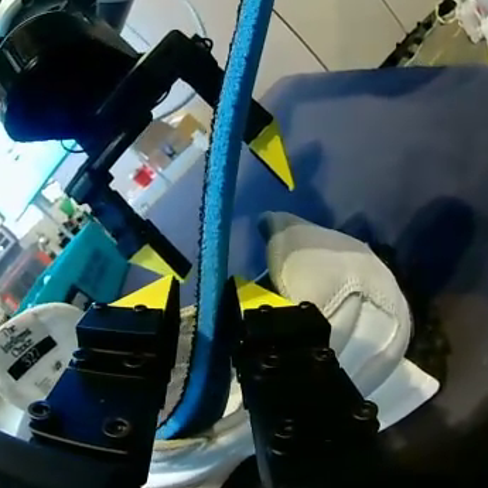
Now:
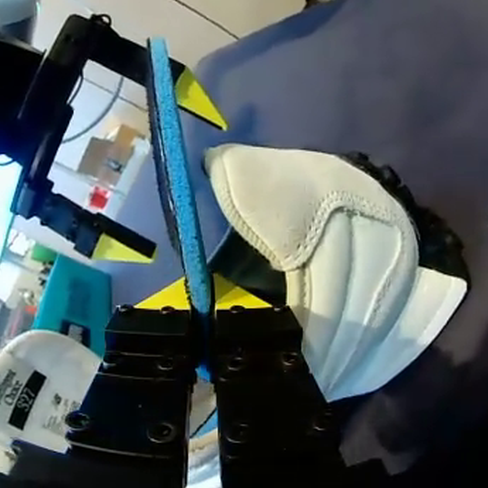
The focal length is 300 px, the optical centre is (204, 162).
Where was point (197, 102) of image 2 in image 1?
[273, 156]
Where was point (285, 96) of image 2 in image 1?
[351, 149]
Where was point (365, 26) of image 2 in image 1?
[445, 106]
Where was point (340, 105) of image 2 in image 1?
[398, 178]
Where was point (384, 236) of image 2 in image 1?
[383, 324]
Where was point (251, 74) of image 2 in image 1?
[326, 112]
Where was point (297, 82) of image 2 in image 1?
[367, 139]
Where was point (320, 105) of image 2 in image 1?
[381, 171]
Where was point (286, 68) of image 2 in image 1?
[360, 120]
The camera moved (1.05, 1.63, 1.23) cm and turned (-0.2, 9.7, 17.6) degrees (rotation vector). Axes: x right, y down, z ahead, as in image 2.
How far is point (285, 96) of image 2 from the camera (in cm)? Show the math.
Match in image 1: (351, 149)
Lens distortion: too large to triangulate
Estimated depth ≈ 33.6 cm
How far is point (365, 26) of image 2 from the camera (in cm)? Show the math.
Match in image 1: (445, 106)
Lens distortion: too large to triangulate
Estimated depth ≈ 24.8 cm
